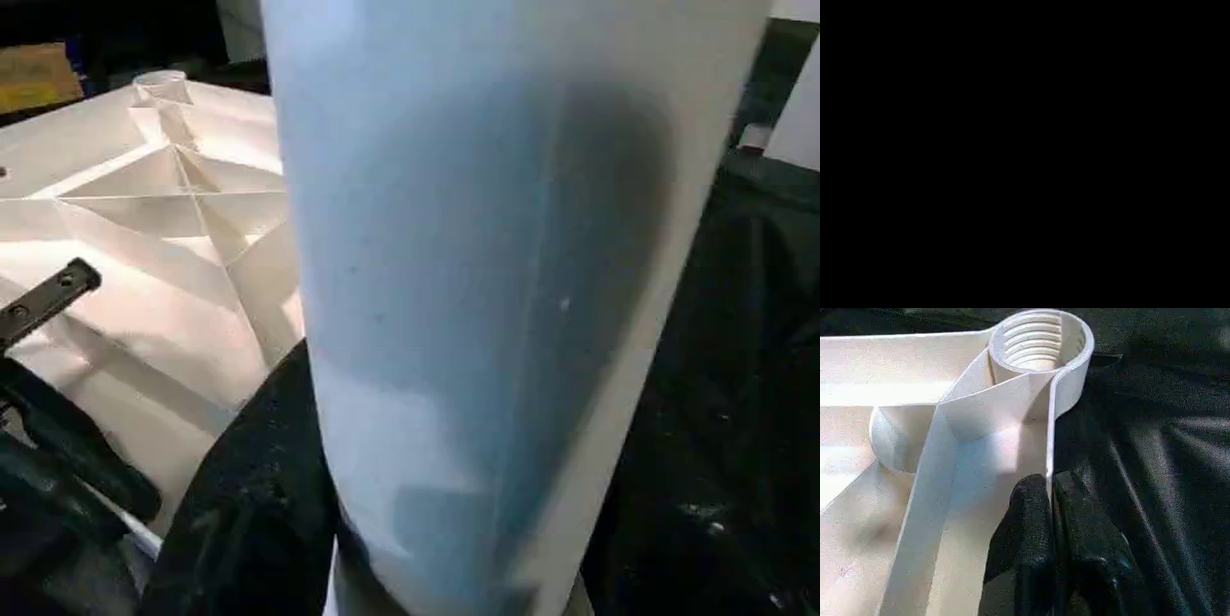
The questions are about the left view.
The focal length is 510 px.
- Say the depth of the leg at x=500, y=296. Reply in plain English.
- From the viewpoint of this photo, the leg at x=500, y=296 is 46 mm away.
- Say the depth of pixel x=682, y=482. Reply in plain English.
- From the viewpoint of this photo, pixel x=682, y=482 is 63 mm away.
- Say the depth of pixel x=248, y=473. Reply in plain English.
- From the viewpoint of this photo, pixel x=248, y=473 is 64 mm away.
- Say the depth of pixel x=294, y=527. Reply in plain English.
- From the viewpoint of this photo, pixel x=294, y=527 is 64 mm away.
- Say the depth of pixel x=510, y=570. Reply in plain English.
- From the viewpoint of this photo, pixel x=510, y=570 is 67 mm away.
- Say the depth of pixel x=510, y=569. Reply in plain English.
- From the viewpoint of this photo, pixel x=510, y=569 is 67 mm away.
